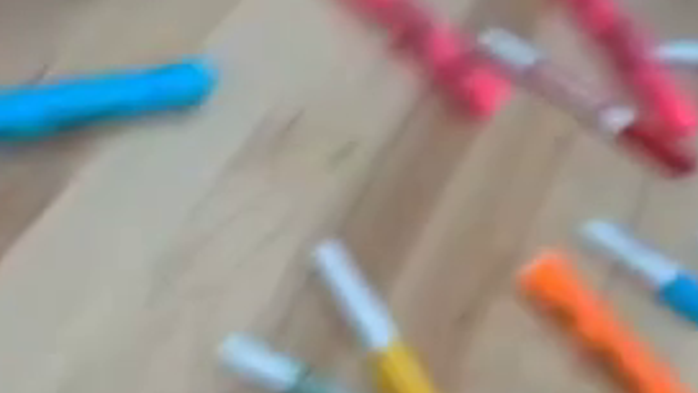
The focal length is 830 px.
Prompt: Straight-line distance, pixel 465,47 to pixel 357,255, in centimetres? Return JSON.
Response: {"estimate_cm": 13.1}

Prompt: How far into the scene is pixel 465,47, counting from the camera, in centimetres? Return JSON.
Response: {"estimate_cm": 42.6}

Prompt: What's the distance from my viewpoint to pixel 522,294, in centimetres? Return JSON.
Response: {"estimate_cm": 38.4}

Prompt: Has pixel 565,83 got more than 81 centimeters of space between it and the camera? Return JSON.
Response: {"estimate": false}

Prompt: Find the distance between pixel 50,47 and the camera. I need it in centimetres. Return JSON.
Response: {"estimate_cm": 34.8}

Prompt: How far is pixel 1,173 from me, looking through this camera, in centimetres? Return JSON.
Response: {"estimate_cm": 31.1}

Prompt: I'd like to know the distance between pixel 522,294 and pixel 1,173. I need it in centimetres. Return JSON.
Response: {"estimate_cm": 22.9}

Prompt: Distance from camera to pixel 357,255: does it exceed 80 centimeters? Return JSON.
Response: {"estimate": false}

